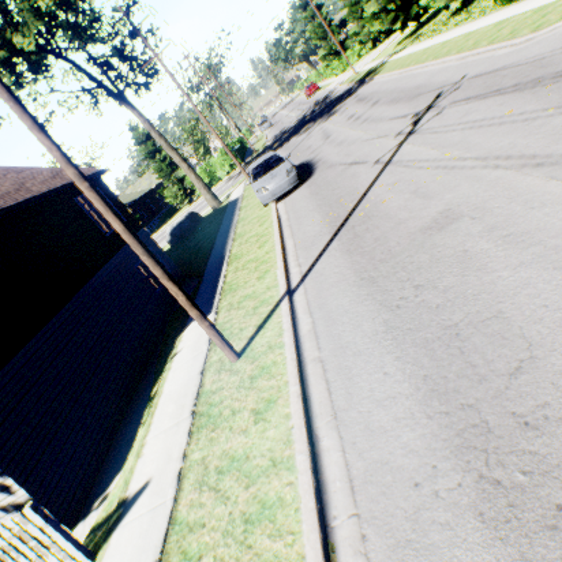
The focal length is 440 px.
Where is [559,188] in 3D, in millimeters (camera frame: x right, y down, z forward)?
(3702, -1251, 6492)

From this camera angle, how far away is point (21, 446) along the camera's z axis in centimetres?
891

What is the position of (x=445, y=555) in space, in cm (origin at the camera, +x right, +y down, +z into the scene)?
(119, 204, 347)

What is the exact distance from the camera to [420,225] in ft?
26.9

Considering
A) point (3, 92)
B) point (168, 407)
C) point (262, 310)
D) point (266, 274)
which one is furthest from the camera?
point (266, 274)

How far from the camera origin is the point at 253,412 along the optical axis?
6344 millimetres

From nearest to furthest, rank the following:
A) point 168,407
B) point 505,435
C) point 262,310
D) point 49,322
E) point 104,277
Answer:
1. point 505,435
2. point 168,407
3. point 262,310
4. point 49,322
5. point 104,277

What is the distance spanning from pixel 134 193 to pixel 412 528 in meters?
63.6

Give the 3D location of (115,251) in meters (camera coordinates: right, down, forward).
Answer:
(-7.08, -1.24, 17.69)

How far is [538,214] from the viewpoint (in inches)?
248

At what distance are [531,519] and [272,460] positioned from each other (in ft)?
8.86

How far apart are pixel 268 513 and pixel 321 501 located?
59 centimetres

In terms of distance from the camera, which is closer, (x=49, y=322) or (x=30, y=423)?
(x=30, y=423)

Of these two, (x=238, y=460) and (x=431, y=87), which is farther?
(x=431, y=87)

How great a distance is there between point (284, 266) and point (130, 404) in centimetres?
661

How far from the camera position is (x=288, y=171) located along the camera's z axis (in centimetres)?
1741

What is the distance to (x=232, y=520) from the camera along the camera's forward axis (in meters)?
4.84

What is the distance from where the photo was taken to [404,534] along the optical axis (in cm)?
378

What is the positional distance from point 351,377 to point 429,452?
1.69 m

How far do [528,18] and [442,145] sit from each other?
27.0 feet

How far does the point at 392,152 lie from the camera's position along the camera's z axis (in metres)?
13.2

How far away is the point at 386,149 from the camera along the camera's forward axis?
13891 mm

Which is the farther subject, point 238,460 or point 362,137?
point 362,137
